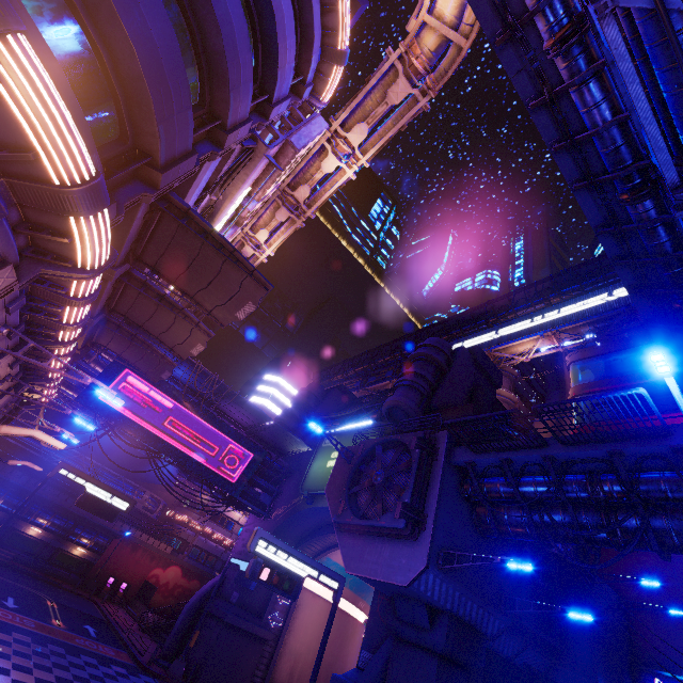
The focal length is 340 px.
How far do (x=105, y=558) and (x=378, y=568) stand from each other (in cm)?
4134

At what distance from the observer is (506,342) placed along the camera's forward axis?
145ft

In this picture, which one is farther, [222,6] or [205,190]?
[205,190]

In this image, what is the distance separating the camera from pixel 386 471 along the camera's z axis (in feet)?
50.3

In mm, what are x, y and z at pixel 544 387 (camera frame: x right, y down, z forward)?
(33356, 7617, 56031)

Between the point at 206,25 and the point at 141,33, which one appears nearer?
the point at 141,33

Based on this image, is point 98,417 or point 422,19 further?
point 98,417

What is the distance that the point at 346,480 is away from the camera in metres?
16.4

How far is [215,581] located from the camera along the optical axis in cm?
2820

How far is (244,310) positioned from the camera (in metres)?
12.8

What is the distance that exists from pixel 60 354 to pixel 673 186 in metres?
17.8

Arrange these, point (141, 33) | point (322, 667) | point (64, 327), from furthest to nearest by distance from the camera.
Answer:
1. point (322, 667)
2. point (64, 327)
3. point (141, 33)

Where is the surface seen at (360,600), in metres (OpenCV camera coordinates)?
(1.90, 26.29, 34.69)

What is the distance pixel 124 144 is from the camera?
7801mm

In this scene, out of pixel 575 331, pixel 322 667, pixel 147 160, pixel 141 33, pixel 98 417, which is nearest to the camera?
pixel 141 33

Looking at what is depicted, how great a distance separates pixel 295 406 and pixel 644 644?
30.8 m

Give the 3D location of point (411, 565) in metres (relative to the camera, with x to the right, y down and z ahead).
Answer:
(2.52, 8.05, 12.30)

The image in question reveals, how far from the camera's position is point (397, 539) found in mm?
13406

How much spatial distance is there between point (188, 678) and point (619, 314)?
49026 millimetres

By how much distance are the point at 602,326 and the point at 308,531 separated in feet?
123

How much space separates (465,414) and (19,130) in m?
22.2

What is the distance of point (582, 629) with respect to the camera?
18.5 metres

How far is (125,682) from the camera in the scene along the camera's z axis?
711 inches
